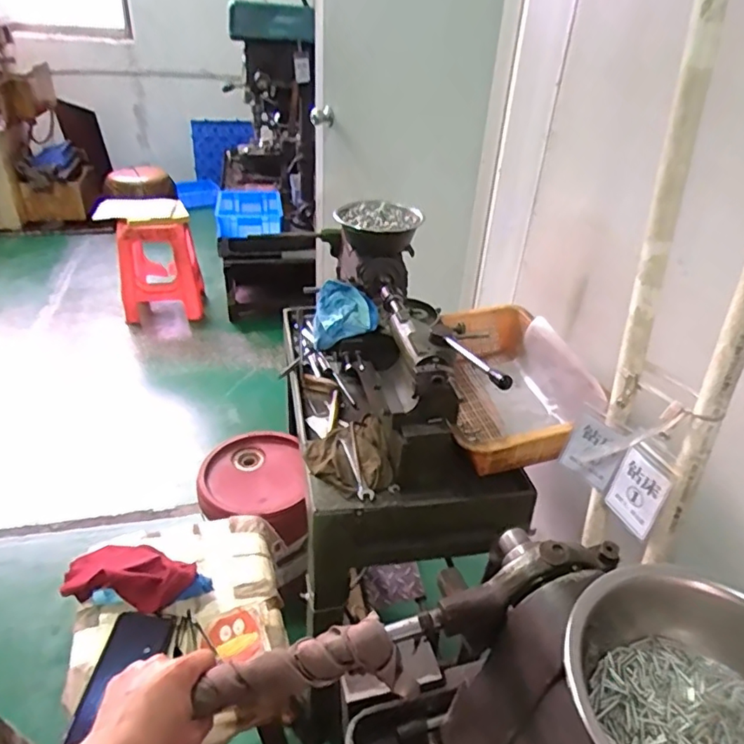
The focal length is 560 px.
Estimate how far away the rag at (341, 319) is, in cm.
100.1
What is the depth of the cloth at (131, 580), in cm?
75.9
